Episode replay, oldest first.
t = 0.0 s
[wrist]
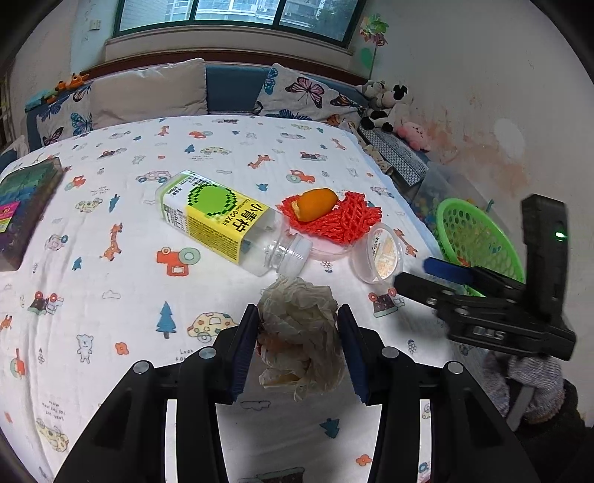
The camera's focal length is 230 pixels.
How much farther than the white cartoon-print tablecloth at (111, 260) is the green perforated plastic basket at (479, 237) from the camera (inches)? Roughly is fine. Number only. 9
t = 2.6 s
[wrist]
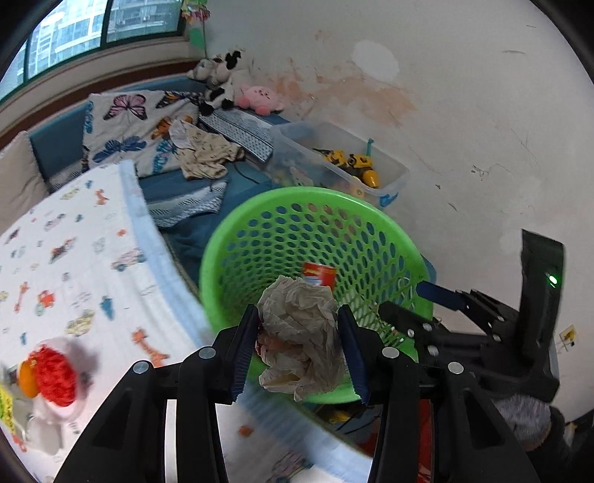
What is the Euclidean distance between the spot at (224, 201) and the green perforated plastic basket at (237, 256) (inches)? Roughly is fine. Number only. 21
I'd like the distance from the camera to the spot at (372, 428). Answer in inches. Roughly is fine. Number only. 17
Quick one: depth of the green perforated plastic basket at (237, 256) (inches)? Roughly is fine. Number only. 12
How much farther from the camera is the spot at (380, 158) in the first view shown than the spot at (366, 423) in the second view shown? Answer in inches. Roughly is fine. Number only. 25
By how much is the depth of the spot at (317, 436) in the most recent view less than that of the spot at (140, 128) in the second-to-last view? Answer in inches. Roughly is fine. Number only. 7
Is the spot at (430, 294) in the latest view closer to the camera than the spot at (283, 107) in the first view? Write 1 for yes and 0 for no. 1
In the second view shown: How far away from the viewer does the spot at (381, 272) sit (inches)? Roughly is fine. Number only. 13
